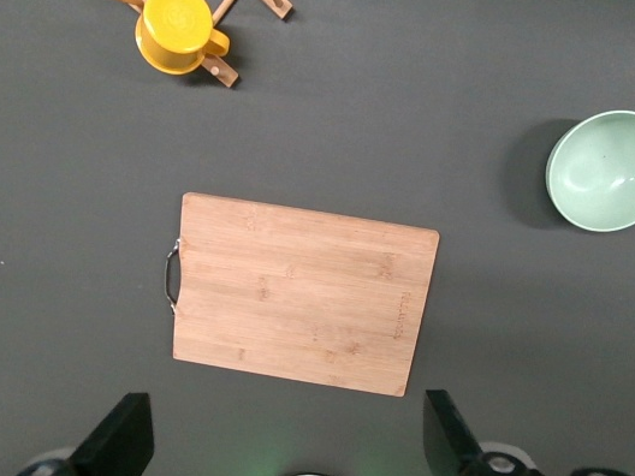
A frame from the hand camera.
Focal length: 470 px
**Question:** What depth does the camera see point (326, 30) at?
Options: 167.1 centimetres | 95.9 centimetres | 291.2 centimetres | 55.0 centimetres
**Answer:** 55.0 centimetres

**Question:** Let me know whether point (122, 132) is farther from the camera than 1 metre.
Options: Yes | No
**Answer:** No

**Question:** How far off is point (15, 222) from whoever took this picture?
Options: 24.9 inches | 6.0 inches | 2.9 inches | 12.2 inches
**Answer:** 24.9 inches

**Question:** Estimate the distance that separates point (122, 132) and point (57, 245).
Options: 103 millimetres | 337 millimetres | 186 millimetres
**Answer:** 186 millimetres

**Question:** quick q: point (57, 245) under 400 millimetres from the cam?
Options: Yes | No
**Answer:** No

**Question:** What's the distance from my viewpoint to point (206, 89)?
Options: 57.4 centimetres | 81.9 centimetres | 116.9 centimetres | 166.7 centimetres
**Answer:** 57.4 centimetres

